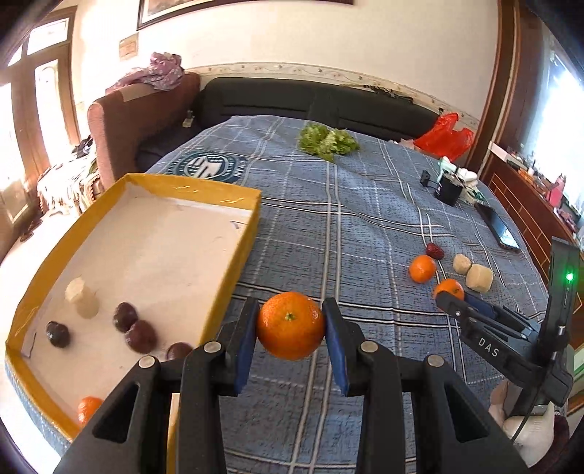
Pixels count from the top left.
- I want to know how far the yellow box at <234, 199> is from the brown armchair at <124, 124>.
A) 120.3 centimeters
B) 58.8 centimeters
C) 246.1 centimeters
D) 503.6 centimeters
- A) 120.3 centimeters
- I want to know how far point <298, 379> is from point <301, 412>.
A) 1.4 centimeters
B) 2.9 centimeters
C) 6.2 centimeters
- B) 2.9 centimeters
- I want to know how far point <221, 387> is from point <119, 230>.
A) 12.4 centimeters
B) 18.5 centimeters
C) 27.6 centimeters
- C) 27.6 centimeters
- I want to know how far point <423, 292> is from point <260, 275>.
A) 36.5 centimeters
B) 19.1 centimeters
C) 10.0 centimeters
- B) 19.1 centimeters
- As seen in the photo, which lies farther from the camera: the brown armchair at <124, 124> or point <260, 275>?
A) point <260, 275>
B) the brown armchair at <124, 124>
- B) the brown armchair at <124, 124>
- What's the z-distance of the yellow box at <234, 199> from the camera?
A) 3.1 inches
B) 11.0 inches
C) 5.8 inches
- B) 11.0 inches
